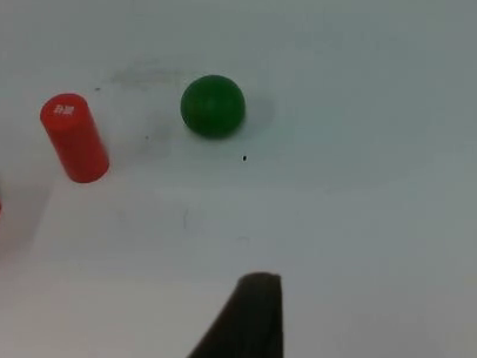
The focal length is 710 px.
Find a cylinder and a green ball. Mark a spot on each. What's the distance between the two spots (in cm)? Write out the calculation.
Cylinder: pixel (74, 137), depth ≈ 43.8 cm
Green ball: pixel (214, 106), depth ≈ 47.3 cm
Offset in the image plane ≈ 8.2 cm
Depth offset = 47.3 − 43.8 = 3.5 cm
Distance = √(offset in the image plane² + depth offset²) = √(8.2² + 3.5²) = 8.9 cm
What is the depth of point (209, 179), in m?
0.475
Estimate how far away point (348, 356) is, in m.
0.395
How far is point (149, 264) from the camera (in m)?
0.434
